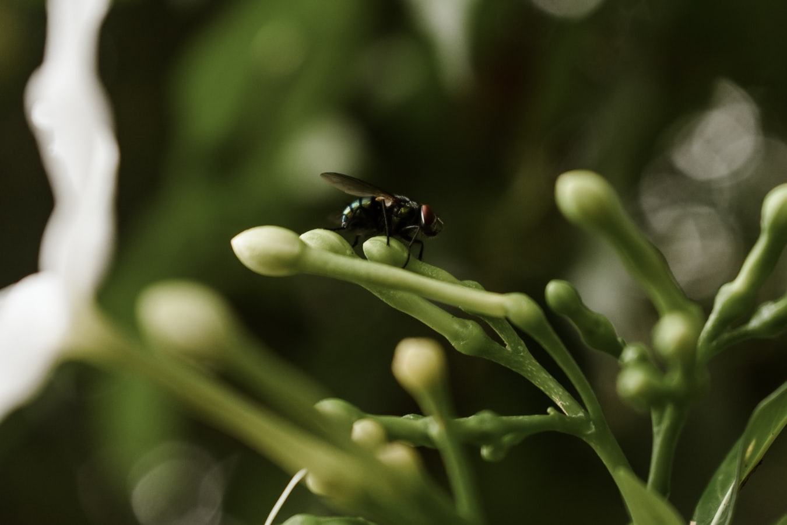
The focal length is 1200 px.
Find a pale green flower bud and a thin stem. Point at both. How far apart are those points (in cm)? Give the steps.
Pale green flower bud: pixel (621, 236), depth ≈ 9.9 cm
Thin stem: pixel (665, 445), depth ≈ 10.3 cm
Gap across the image ≈ 1.8 cm
Depth gap = 10.3 - 9.9 = 0.4 cm
Total distance = sqrt(gap across the image^2 + depth gap^2) = sqrt(1.8^2 + 0.4^2) = 1.8 cm
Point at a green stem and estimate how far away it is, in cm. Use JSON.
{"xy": [481, 345], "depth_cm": 11.3}
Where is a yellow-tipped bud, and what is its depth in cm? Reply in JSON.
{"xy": [186, 319], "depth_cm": 8.4}
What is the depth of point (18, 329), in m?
0.084
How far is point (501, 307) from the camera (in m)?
0.107
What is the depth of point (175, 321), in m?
0.084
